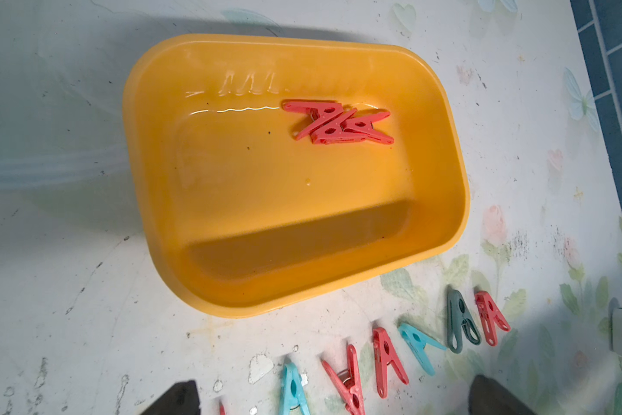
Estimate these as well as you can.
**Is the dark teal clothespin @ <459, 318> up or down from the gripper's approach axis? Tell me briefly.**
You'd move down.

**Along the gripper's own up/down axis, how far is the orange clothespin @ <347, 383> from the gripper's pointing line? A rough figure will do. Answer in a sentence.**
According to the wrist camera, the orange clothespin @ <347, 383> sits relative to the claw's center line at 15 centimetres down.

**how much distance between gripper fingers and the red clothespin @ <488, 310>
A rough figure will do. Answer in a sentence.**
The red clothespin @ <488, 310> is located 29 centimetres from the end effector's fingertips.

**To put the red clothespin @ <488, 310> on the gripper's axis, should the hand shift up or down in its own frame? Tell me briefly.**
Move the gripper down.

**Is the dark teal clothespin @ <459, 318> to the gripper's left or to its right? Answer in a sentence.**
Aligning the TCP with the dark teal clothespin @ <459, 318> requires a shift to the right.

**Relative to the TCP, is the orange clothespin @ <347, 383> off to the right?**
yes

